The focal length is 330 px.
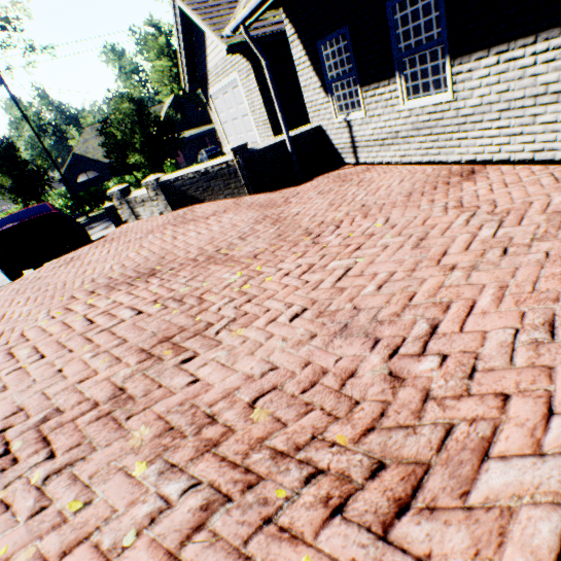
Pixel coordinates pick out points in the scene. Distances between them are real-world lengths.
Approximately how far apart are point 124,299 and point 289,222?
265 cm

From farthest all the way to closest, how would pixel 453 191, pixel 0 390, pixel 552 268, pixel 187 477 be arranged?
pixel 453 191 > pixel 0 390 > pixel 552 268 > pixel 187 477

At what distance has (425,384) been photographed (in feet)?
6.52

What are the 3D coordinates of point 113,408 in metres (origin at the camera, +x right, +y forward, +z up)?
(-1.28, 2.63, -0.98)

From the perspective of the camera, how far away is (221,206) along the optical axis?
7.36 metres

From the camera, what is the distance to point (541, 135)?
412 cm

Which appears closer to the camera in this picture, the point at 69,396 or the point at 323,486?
the point at 323,486

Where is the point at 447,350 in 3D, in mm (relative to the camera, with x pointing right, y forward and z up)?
(1115, 2154, -465)

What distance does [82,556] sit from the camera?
68.5 inches

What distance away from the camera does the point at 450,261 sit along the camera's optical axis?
3.02 meters

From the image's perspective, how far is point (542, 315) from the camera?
7.05ft

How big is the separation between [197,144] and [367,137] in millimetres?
39338

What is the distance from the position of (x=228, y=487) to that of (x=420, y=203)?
4076mm

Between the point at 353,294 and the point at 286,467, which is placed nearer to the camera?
the point at 286,467

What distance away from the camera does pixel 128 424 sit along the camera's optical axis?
8.01 ft

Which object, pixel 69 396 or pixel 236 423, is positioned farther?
pixel 69 396

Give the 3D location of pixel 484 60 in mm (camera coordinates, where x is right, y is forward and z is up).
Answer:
(2774, 4271, 2995)

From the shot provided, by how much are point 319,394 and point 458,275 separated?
1.65 metres

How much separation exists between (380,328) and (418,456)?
40.4 inches

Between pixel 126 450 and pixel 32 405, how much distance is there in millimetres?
1331

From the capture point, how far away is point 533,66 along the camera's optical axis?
3843 millimetres

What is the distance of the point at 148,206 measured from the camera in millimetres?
8559

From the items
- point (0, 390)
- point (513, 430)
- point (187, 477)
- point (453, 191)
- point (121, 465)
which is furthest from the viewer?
point (453, 191)
